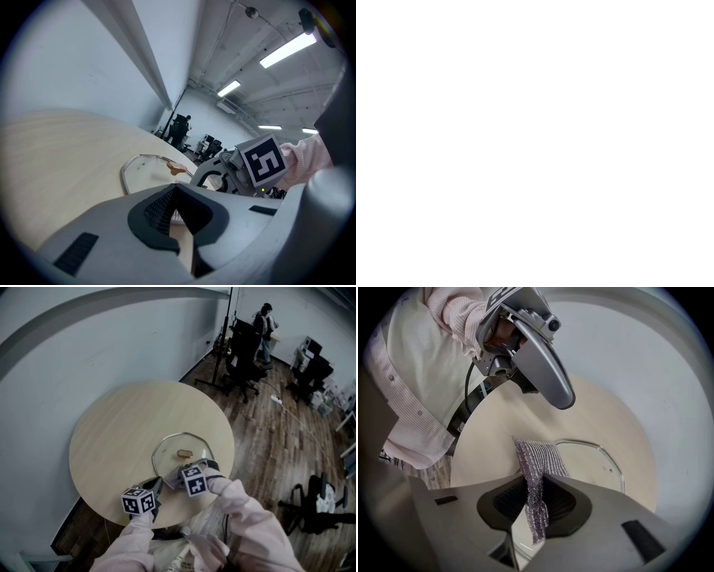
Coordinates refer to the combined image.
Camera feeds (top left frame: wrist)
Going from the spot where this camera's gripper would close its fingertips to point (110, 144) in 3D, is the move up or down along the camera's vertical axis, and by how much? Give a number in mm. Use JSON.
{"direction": "up", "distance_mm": 35}

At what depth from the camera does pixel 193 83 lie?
136.16 inches

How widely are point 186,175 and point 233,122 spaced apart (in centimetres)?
504.1

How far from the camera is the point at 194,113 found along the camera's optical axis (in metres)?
4.186

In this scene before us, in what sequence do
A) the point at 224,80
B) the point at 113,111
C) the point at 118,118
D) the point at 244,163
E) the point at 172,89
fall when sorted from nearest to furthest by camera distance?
the point at 244,163 < the point at 113,111 < the point at 118,118 < the point at 172,89 < the point at 224,80

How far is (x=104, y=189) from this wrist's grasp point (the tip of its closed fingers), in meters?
0.175

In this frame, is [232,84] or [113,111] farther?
[232,84]

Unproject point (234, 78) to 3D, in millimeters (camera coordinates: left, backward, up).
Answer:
(-1987, -2153, 2143)

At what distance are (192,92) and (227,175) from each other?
470.3cm

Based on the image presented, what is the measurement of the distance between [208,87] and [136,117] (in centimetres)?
331.0

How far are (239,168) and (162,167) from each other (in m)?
0.287

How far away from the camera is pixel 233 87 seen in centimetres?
208.6

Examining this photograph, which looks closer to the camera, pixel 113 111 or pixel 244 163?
pixel 244 163

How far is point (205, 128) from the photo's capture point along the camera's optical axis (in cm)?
428.2

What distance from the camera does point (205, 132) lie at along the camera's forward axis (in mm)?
4311

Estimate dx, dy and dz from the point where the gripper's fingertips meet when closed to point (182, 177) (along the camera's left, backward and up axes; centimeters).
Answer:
(-1.8, -23.6, -10.7)

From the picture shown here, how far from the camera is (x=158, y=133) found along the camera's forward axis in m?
3.377

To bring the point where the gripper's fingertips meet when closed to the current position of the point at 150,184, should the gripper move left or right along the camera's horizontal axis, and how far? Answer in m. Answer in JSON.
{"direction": "left", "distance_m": 0.084}

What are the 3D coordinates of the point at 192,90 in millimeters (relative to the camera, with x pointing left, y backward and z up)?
(-843, -3999, 2597)

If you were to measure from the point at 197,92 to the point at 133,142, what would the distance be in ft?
15.032

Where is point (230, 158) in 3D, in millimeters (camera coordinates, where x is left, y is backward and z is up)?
(-99, -136, -33)

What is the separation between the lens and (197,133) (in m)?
4.353

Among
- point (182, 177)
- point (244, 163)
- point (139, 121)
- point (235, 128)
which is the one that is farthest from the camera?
point (235, 128)

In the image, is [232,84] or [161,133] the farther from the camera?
[161,133]

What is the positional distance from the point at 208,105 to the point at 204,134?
1.590 metres

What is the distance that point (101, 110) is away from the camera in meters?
0.619

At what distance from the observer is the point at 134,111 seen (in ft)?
4.051
